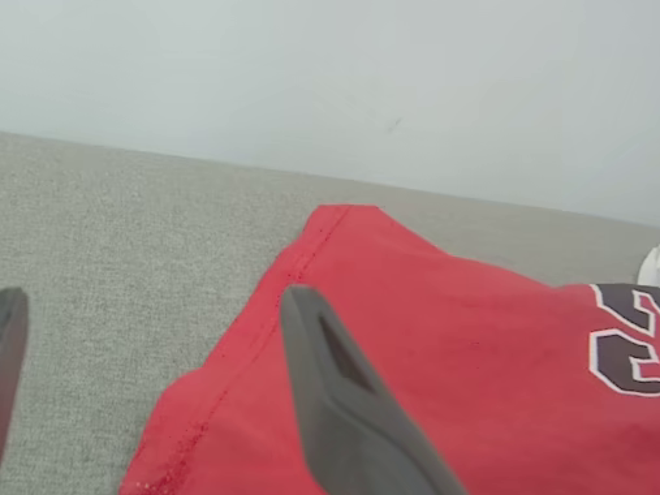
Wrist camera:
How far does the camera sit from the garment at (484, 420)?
It's about 24 cm away.
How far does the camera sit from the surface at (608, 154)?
It's about 74 cm away.
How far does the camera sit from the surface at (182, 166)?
It's about 42 cm away.
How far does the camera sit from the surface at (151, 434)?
It's about 19 cm away.
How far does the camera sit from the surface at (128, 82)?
It's about 57 cm away.
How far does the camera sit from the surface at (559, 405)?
It's about 25 cm away.
